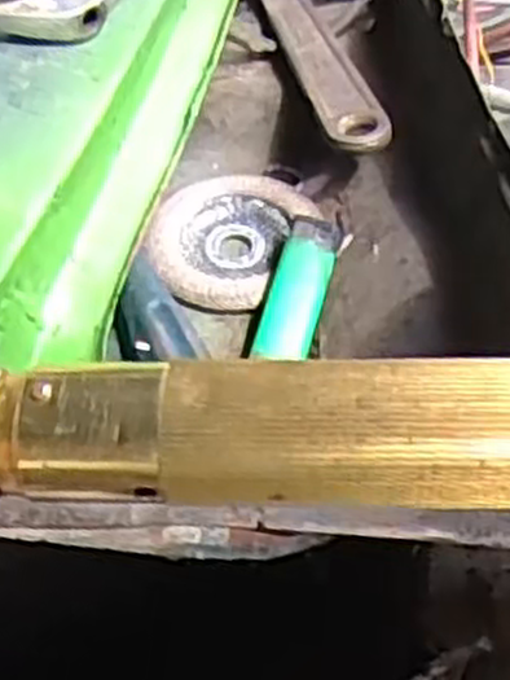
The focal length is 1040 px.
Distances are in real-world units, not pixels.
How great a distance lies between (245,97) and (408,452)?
37.1cm

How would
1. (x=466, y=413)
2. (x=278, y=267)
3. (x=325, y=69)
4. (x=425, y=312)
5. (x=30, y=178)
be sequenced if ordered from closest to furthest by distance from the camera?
1. (x=466, y=413)
2. (x=30, y=178)
3. (x=425, y=312)
4. (x=278, y=267)
5. (x=325, y=69)

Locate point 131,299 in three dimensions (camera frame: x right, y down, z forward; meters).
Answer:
(-0.052, -0.017, 0.437)

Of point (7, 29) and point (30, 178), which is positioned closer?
point (30, 178)

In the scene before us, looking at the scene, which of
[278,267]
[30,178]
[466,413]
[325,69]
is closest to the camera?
[466,413]

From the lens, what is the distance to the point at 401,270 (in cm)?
44.3

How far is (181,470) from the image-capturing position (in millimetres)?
189

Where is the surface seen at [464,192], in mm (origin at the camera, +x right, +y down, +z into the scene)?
(86, -61, 424)

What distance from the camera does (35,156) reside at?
0.290 meters

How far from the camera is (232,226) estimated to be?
0.496 metres

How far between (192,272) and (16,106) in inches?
6.66

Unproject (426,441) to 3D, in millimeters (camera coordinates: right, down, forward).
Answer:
(30, 18, 187)

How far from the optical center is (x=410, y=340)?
1.373 ft

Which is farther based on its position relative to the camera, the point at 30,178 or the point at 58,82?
the point at 58,82

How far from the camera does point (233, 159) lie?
529mm

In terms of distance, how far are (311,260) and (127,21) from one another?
0.153m

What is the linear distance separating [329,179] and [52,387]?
0.333 metres

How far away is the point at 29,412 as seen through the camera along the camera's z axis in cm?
19.2

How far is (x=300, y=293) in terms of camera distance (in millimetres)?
455

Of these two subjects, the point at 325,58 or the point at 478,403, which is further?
the point at 325,58

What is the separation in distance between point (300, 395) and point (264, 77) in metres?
0.382

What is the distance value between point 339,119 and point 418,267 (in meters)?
0.086

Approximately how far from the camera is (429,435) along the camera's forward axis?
0.187m
